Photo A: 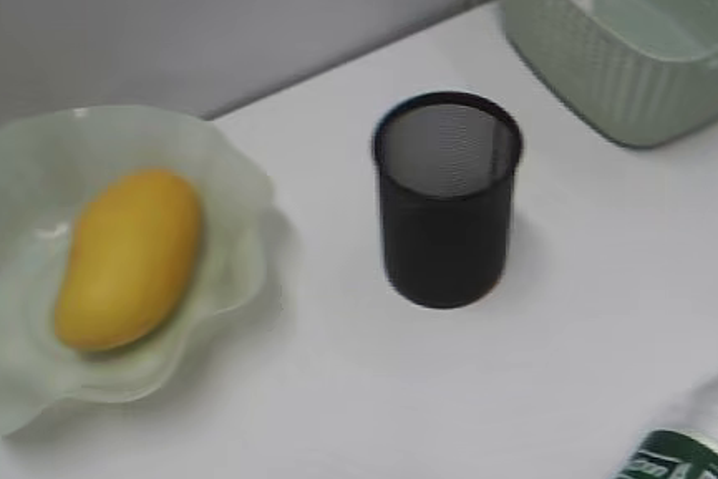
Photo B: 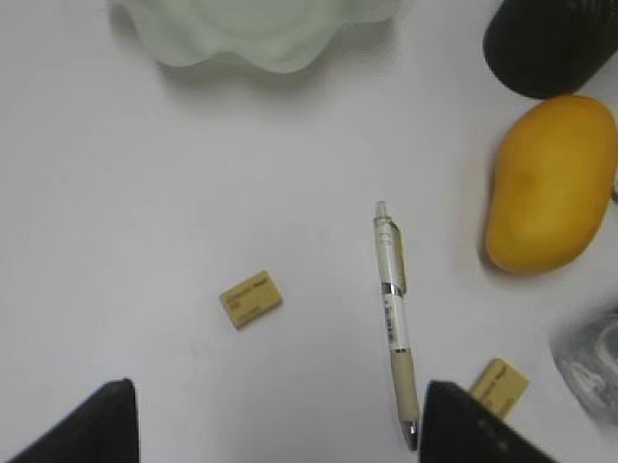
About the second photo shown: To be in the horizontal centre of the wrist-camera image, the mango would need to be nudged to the left.
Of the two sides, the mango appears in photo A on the left.
